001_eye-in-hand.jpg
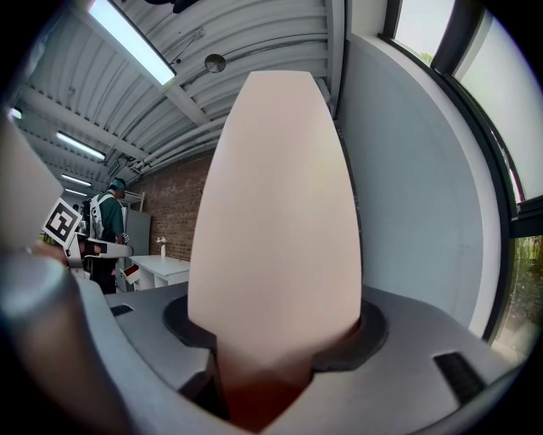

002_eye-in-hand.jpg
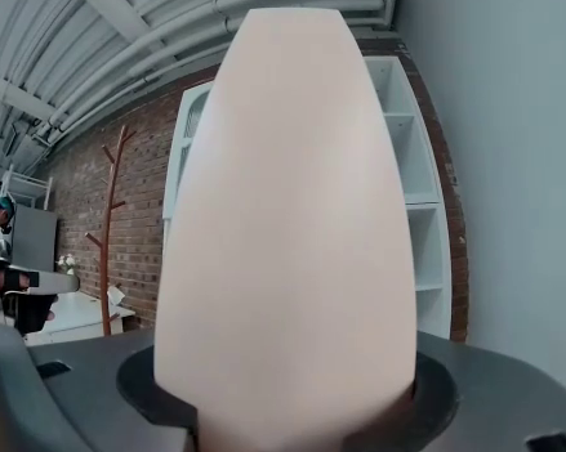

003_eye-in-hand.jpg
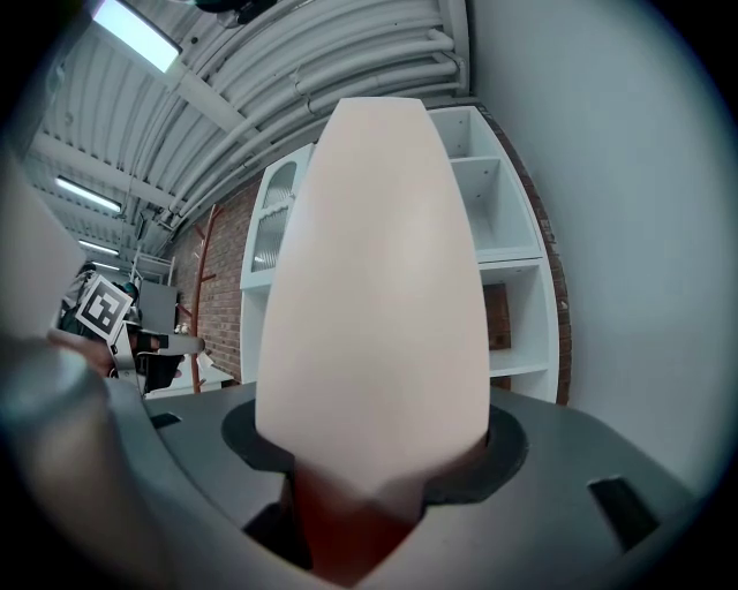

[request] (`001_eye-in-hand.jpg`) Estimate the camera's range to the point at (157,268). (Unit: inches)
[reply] 42.1 in.
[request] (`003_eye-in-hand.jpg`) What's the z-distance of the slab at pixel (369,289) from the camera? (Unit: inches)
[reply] 2.2 in.
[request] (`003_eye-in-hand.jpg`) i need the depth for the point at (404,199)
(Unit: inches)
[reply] 2.5 in.
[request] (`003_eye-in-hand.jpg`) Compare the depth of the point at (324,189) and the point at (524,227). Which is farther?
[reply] The point at (524,227).
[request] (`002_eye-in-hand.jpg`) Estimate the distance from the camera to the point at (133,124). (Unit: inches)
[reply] 52.0 in.
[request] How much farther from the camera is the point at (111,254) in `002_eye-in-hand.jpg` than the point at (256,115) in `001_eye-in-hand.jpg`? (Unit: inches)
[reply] 42.6 in.
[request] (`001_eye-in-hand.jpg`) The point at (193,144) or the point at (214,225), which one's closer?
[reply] The point at (214,225).
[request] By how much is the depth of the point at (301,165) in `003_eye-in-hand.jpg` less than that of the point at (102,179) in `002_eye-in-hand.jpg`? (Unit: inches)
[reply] 27.5 in.
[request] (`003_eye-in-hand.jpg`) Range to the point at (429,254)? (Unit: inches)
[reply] 2.2 in.
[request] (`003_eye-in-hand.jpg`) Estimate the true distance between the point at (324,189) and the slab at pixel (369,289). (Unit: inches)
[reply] 2.0 in.
